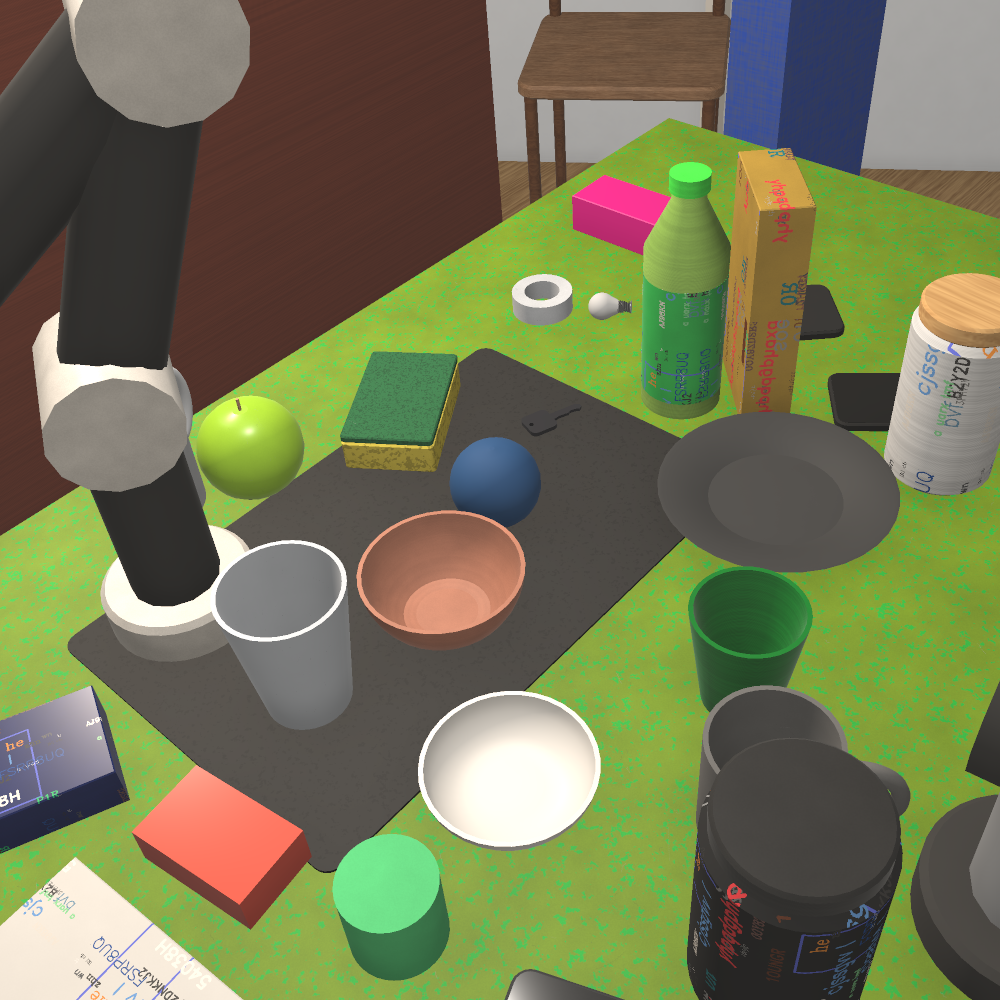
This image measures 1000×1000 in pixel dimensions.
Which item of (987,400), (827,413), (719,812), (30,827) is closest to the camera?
(719,812)

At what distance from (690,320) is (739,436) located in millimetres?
99

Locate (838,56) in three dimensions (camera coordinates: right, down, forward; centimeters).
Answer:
(53.2, -69.8, 183.0)

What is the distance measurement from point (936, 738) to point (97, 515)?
2.053 feet

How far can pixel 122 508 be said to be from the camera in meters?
0.718

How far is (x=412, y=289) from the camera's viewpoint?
111.0cm

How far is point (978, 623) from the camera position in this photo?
2.520 ft

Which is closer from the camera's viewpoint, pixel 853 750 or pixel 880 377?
pixel 853 750

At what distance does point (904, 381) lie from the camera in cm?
82.2

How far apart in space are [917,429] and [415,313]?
0.469 metres

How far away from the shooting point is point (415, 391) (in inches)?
36.81

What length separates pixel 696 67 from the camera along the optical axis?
2482mm

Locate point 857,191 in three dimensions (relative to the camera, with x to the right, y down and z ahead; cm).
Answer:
(36.4, -31.4, 118.6)

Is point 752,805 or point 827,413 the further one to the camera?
point 827,413

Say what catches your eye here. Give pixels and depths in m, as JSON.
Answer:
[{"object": "bottle", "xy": [684, 300], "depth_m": 0.864}, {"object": "jar", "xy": [949, 388], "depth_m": 0.788}]

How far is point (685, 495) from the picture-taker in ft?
2.813

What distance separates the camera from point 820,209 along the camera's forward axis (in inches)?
45.88

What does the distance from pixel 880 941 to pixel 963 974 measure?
46 mm
